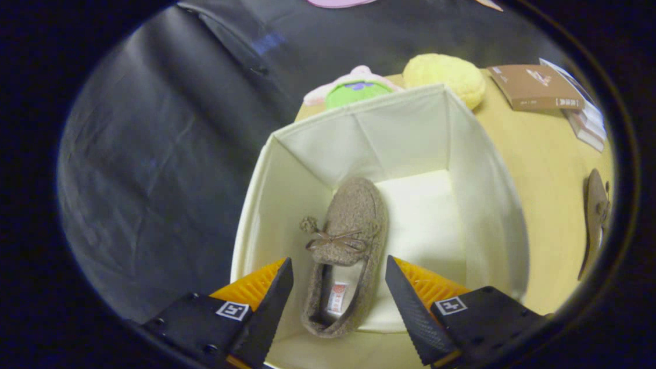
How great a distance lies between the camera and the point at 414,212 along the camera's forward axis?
8.92 inches

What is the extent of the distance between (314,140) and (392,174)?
0.383 feet

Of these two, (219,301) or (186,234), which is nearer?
(219,301)

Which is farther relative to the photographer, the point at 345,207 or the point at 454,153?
the point at 345,207

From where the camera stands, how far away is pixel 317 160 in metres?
0.240

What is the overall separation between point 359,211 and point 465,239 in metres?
0.136

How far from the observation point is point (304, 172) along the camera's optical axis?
24.4 centimetres

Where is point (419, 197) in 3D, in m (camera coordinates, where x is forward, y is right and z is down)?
(0.231, 0.121, 0.019)

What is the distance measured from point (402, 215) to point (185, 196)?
581mm

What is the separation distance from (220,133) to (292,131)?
19.60 inches

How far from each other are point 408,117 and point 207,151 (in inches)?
23.26

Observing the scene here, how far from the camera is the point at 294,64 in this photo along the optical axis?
1.791 ft

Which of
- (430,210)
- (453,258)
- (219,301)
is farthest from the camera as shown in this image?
(430,210)

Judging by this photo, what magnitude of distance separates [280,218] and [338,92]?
0.879 ft

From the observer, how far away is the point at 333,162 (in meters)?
0.241

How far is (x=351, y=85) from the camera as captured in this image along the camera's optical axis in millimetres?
300

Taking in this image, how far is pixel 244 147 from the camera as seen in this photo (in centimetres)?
63.9

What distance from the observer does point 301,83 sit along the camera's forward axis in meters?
0.620

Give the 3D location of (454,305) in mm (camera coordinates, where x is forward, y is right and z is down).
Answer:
(56, 58, 64)

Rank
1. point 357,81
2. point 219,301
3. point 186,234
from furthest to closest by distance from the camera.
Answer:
point 186,234 → point 357,81 → point 219,301

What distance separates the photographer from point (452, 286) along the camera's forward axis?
79mm

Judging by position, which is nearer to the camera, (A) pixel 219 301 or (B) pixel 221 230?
(A) pixel 219 301

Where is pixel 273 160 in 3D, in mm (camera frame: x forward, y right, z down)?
(204, -60, -30)
